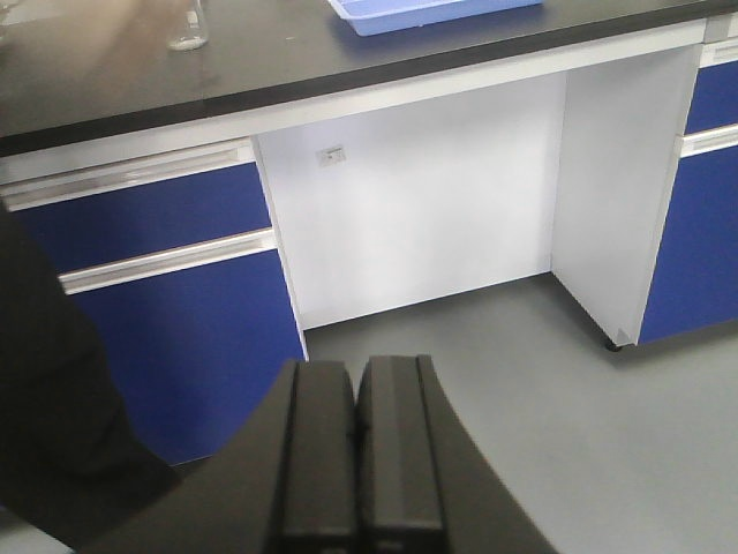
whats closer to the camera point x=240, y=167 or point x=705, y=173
Point x=240, y=167.

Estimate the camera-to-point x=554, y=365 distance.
Around 123.1 cm.

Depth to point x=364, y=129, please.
Around 113.1 cm.

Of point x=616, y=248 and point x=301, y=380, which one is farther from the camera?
Point x=616, y=248.

